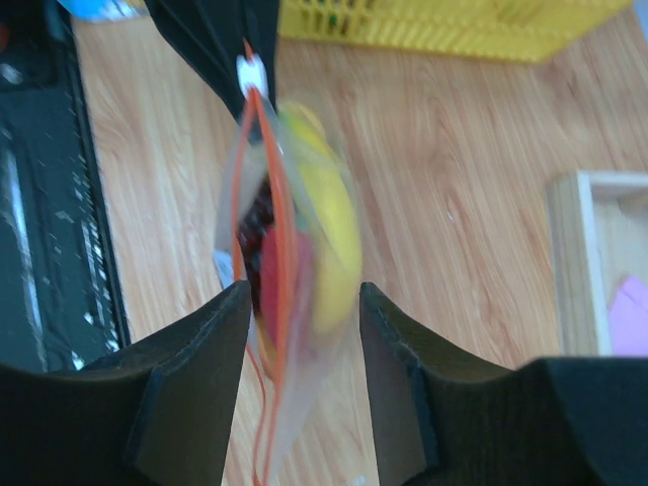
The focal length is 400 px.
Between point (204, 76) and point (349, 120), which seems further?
point (349, 120)

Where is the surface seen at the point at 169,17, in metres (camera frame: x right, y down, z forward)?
(-0.072, -0.105, 0.184)

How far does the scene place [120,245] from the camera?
15.17 inches

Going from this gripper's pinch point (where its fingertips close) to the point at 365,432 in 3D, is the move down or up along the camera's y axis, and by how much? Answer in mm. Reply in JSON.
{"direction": "down", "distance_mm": 171}

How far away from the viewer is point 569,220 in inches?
16.69

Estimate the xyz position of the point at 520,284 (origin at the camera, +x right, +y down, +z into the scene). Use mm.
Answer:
(224, 49, 439)

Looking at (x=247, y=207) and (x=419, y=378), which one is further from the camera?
(x=247, y=207)

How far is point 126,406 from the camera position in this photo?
0.181 feet

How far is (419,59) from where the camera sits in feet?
1.547

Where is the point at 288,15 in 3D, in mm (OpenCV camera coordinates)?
(-33, -225, 391)

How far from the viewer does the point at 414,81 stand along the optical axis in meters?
0.465

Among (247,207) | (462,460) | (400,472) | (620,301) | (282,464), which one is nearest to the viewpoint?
(462,460)

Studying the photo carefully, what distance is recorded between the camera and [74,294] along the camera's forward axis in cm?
37.1

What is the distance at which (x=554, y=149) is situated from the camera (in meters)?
0.477

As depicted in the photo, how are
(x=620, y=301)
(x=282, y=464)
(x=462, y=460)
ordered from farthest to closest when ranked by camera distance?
1. (x=620, y=301)
2. (x=282, y=464)
3. (x=462, y=460)

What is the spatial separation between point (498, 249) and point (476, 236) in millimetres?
30

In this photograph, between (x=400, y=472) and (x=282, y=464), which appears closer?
(x=400, y=472)

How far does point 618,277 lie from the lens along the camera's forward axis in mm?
452

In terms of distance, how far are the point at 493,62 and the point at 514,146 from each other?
112 mm

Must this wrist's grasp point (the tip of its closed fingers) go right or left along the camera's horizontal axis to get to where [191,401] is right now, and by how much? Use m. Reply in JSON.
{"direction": "left", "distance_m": 0.021}

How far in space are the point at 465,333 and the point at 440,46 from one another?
32.5 cm

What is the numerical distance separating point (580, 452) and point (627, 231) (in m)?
0.555

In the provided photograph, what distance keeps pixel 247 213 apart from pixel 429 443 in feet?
0.502

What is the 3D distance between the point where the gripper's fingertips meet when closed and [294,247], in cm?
4.1

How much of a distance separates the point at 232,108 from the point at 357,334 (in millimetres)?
274

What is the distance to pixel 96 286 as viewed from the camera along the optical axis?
1.233 feet

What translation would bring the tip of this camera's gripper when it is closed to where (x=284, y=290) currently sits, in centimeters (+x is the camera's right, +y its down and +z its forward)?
(-1.2, 0.5, 4.6)
